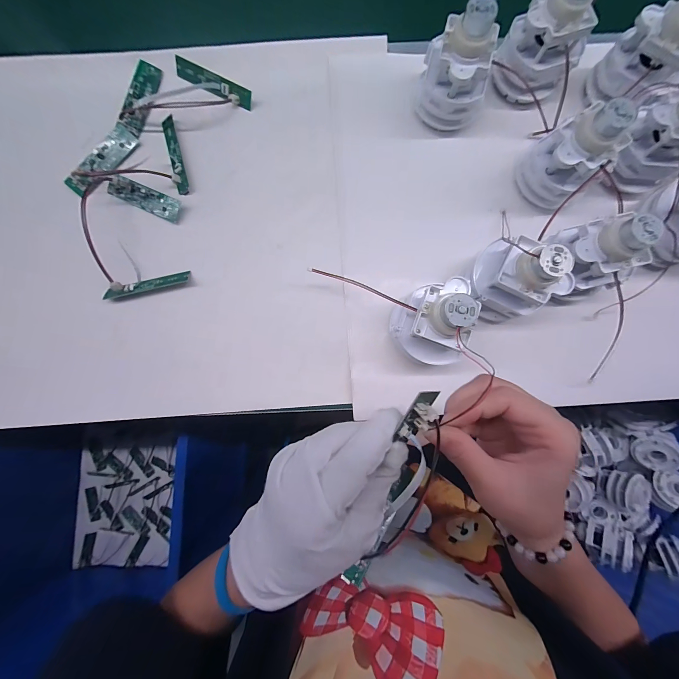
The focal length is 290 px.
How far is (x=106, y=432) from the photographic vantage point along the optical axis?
0.711 m

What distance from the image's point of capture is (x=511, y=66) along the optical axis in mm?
279

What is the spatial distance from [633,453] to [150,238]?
90.0 cm

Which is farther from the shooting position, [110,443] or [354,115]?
[110,443]

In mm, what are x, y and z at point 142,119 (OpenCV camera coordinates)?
(-210, -233, 306)

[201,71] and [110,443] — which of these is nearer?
[201,71]

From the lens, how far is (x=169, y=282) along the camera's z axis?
0.284 metres

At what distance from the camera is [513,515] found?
0.160 m

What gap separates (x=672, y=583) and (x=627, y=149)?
77.2 centimetres

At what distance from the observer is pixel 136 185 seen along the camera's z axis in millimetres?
292

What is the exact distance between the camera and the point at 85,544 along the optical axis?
702 millimetres

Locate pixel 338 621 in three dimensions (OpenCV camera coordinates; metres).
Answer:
(0.000, 0.185, 0.189)

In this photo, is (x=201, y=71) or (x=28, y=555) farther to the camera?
(x=28, y=555)

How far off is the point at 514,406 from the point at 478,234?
20.1 cm

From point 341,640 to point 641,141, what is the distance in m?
0.466

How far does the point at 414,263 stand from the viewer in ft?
0.991

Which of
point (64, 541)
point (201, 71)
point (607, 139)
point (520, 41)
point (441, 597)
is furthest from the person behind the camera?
point (64, 541)

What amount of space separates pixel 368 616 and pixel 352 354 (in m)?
0.191

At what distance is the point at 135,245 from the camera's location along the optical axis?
0.282 m

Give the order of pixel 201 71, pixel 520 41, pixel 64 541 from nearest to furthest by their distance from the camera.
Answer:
pixel 520 41, pixel 201 71, pixel 64 541

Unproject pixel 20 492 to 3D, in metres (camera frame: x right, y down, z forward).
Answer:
(-0.657, 0.315, 0.593)

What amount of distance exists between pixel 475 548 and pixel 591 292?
272 mm

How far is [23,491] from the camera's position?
0.598m
